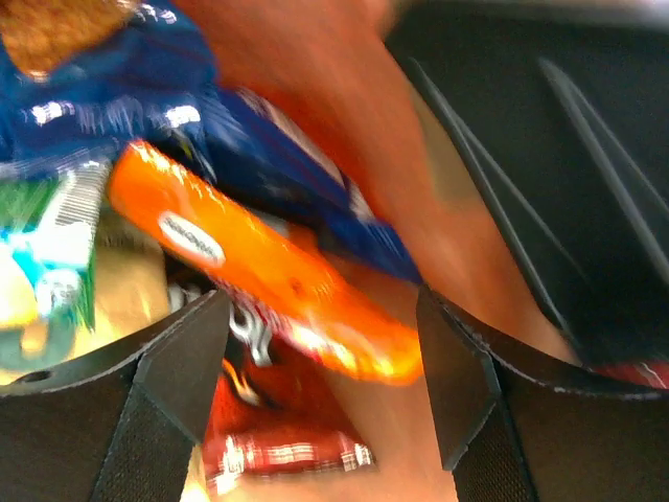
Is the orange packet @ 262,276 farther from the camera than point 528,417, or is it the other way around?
the orange packet @ 262,276

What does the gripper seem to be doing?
Picking up a packet

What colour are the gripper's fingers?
The gripper's fingers are black.

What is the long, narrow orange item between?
The two gripper fingers

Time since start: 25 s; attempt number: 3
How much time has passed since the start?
25 s

